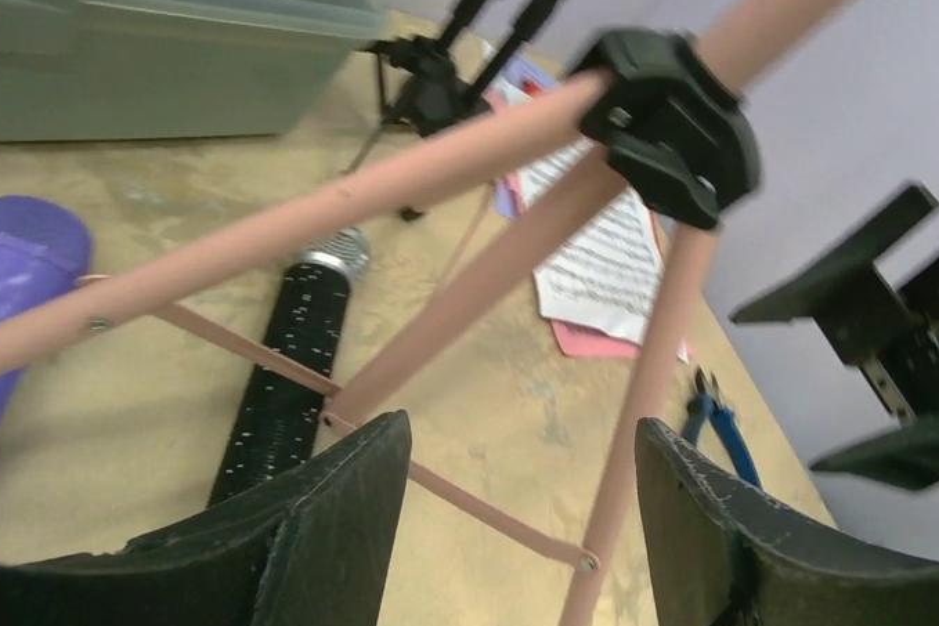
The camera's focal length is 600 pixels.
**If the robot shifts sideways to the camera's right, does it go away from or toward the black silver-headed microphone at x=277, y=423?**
Away from.

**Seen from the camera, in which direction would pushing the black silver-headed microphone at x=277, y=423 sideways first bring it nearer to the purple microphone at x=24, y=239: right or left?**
Left.

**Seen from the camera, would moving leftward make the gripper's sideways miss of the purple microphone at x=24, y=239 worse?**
No.

